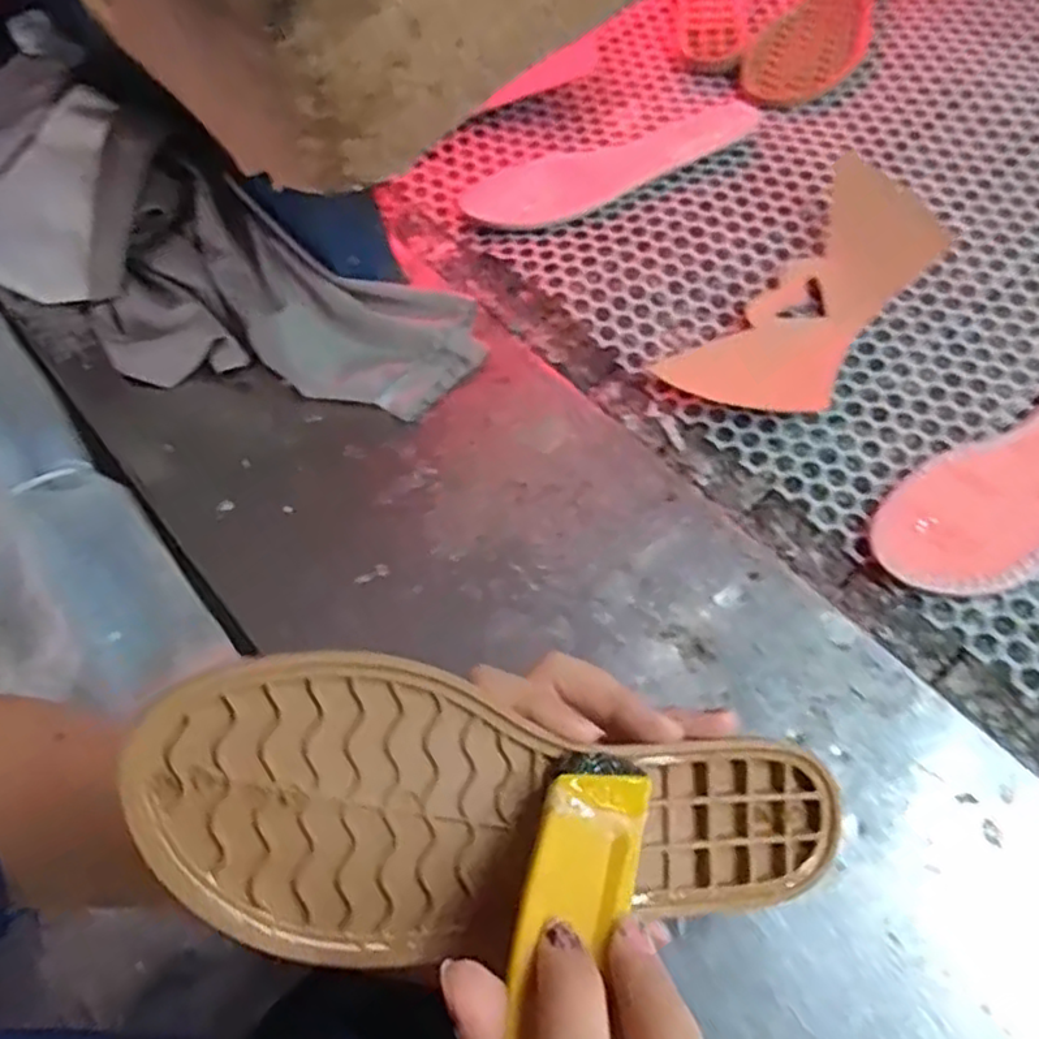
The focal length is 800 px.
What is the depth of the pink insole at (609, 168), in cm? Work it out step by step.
Endpoints: (465, 214), (757, 124)
Actual size: about 23.4 cm
Size in the image = sqrt((757 - 465)^2 + (214 - 124)^2) = 306 px
Distance = focal length * actual size / size in the image = 800 * 23.4 / 306 = 61.2 cm
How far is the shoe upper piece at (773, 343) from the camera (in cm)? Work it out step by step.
Endpoints: (908, 188), (714, 403)
Actual size: about 19.1 cm
Size in the image = sqrt((908 - 714)^2 + (403 - 188)^2) = 290 px
Distance = focal length * actual size / size in the image = 800 * 19.1 / 290 = 52.7 cm
